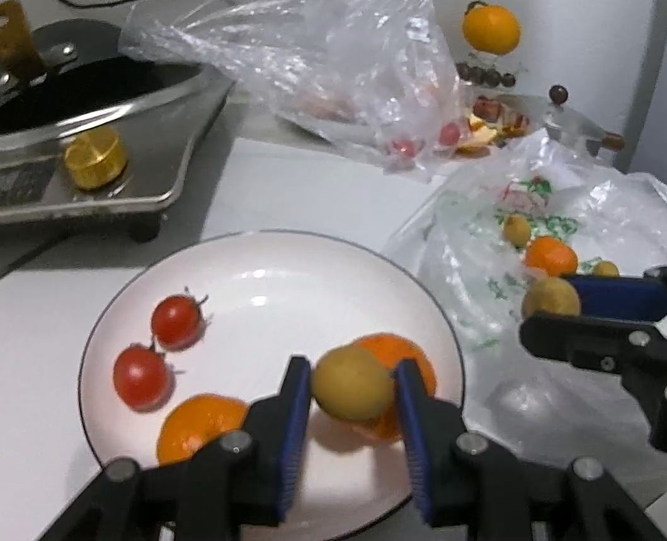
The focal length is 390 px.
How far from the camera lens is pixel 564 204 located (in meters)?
0.310

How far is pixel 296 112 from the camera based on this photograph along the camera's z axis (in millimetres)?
392

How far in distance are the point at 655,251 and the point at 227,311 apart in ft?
1.269

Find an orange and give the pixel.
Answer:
(404,355)

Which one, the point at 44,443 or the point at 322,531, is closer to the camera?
the point at 322,531

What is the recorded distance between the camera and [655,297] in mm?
114

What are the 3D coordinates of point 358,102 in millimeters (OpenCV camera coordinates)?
(24, -174, 371)

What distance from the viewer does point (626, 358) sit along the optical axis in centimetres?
9.2

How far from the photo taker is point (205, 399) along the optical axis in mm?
129

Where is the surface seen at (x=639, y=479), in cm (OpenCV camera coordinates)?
(16.1, 11.1, 13.3)

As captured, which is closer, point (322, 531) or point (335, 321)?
point (322, 531)

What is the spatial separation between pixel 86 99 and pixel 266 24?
241mm

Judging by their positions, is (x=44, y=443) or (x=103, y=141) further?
(x=103, y=141)

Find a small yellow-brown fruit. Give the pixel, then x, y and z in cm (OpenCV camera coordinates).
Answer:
[351, 391], at (0.5, 3.5, 10.7)

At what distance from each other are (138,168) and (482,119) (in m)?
0.494

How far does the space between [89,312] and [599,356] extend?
268mm

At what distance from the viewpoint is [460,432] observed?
8.2 centimetres

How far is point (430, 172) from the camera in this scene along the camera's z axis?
0.380 meters

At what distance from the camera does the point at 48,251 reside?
0.255 meters
